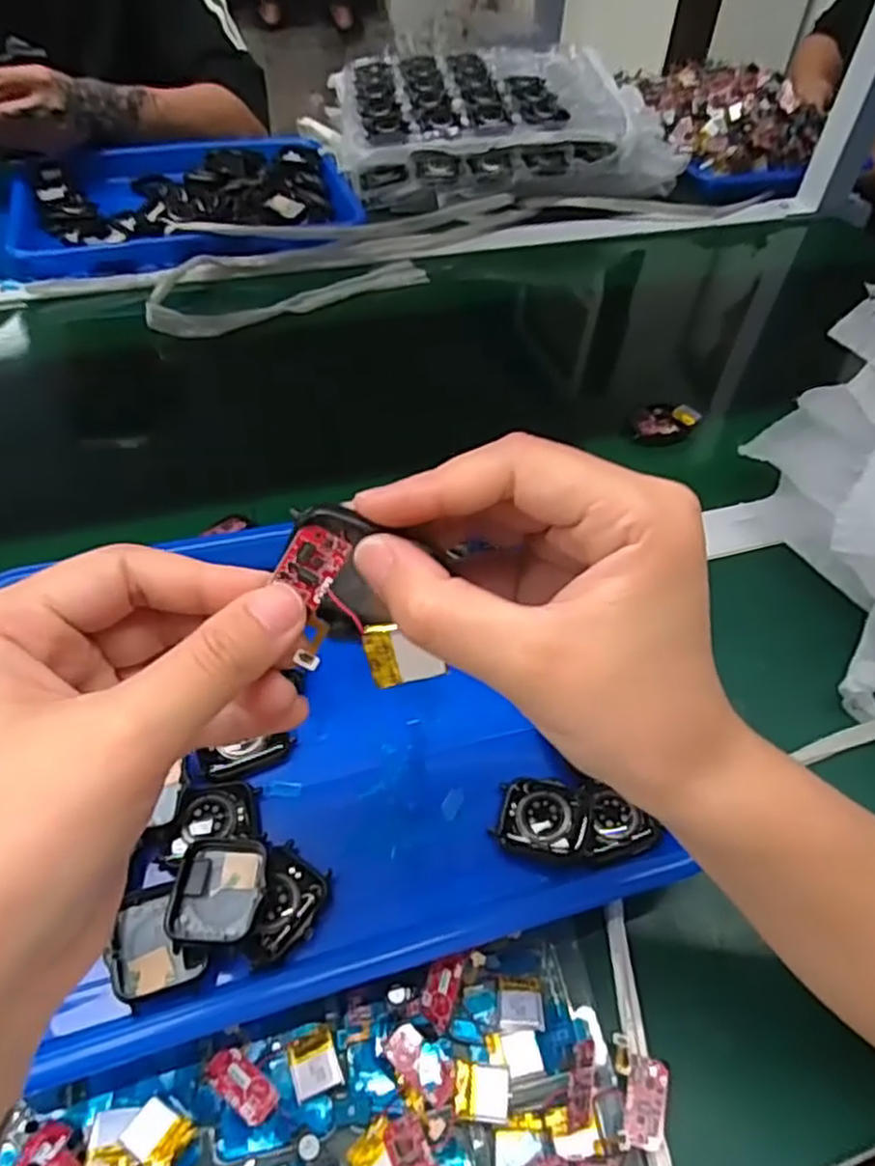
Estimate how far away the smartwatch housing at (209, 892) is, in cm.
30.6
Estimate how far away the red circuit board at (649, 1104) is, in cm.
28.2
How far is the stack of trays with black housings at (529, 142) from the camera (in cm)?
82.0
